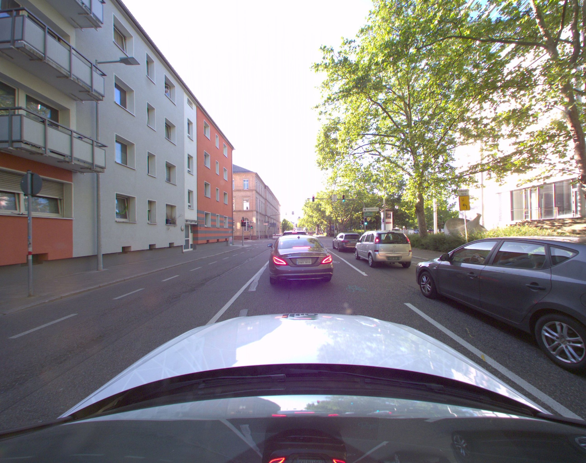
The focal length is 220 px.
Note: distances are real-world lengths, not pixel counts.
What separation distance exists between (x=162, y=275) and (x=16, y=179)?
5.13m

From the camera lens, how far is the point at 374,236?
9549 millimetres

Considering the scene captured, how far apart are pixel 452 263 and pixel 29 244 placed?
38.6 feet

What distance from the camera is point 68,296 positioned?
587cm

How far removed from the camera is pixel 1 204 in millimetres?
6554

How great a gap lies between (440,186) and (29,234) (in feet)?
76.0

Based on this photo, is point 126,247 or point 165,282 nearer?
point 165,282

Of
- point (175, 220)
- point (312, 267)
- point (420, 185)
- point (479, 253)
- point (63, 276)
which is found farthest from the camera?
point (420, 185)

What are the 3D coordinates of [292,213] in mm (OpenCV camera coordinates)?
(-1072, -3552, 48158)

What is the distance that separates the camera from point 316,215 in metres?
71.8

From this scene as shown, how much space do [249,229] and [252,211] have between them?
11.8 feet

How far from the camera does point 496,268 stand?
3.35 m

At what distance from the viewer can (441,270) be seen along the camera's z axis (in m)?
4.60

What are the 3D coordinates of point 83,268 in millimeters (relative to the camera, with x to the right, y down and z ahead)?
(-8551, 1508, 8760)

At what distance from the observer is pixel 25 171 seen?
6.84 m

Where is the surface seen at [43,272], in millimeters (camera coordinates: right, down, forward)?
(-8570, 1402, 7423)

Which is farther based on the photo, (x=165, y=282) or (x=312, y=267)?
(x=165, y=282)

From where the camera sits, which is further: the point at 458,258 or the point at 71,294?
the point at 71,294

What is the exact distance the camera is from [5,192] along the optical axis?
6.75 metres

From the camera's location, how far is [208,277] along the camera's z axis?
7805 millimetres

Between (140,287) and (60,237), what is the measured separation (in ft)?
13.6

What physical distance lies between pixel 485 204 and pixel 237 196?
1526 inches

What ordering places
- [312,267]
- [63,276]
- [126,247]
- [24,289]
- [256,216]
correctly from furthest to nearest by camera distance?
[256,216], [126,247], [63,276], [24,289], [312,267]
